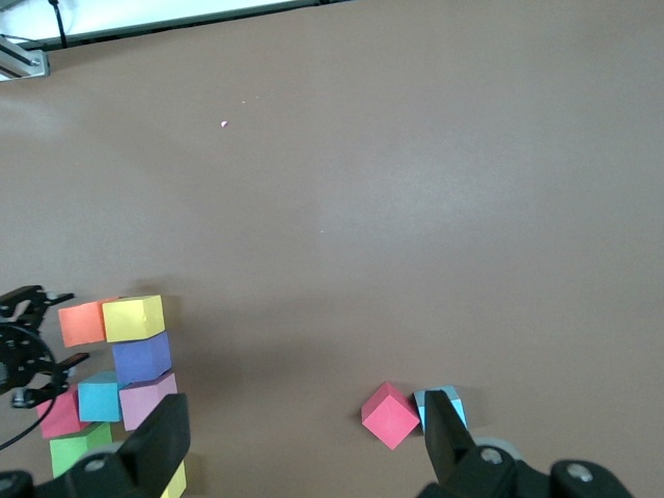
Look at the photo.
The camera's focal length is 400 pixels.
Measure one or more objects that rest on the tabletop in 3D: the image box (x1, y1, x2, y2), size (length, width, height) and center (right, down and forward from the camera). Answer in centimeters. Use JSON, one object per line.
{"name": "yellow cube", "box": [103, 296, 165, 342], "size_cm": [6.9, 6.2, 6.3], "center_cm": [-29.8, 10.3, 61.8]}
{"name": "purple cube", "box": [112, 332, 171, 385], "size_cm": [6.4, 6.1, 6.0], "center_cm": [-28.8, 16.6, 62.0]}

